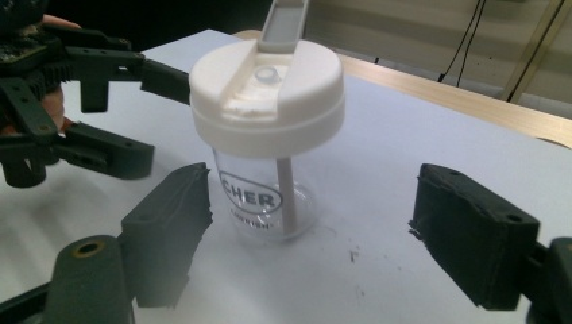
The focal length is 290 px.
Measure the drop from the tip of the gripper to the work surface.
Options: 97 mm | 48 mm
97 mm
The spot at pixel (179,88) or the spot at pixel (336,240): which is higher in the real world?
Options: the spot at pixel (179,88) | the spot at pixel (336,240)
the spot at pixel (179,88)
